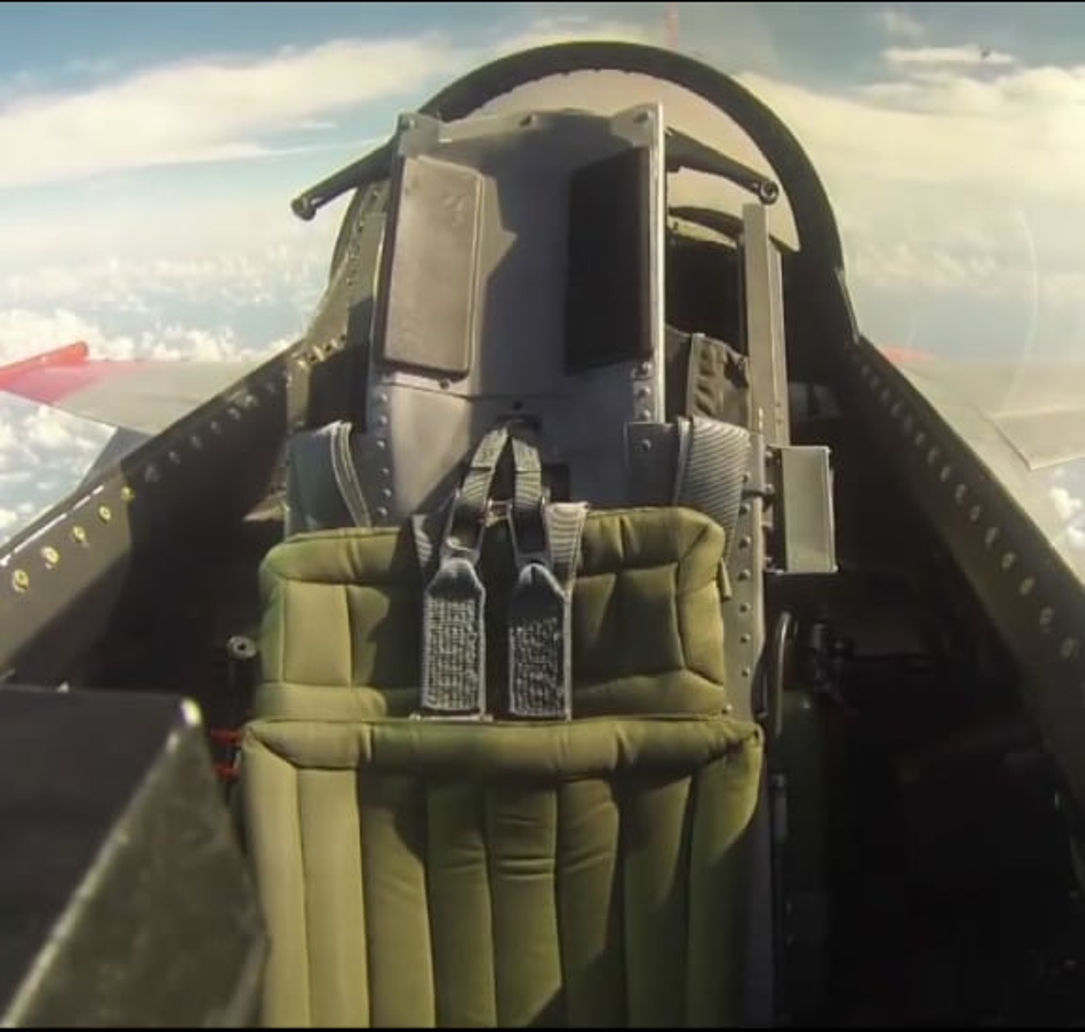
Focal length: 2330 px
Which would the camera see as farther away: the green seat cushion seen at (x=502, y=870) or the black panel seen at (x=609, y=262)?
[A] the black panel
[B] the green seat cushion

A

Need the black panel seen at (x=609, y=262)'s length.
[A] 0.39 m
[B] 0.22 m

B

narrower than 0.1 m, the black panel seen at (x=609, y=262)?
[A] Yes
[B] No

A

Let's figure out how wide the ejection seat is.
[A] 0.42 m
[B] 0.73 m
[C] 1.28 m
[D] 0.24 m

A

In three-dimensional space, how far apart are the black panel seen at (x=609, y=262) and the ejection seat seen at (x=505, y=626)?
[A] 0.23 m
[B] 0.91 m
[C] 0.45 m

C

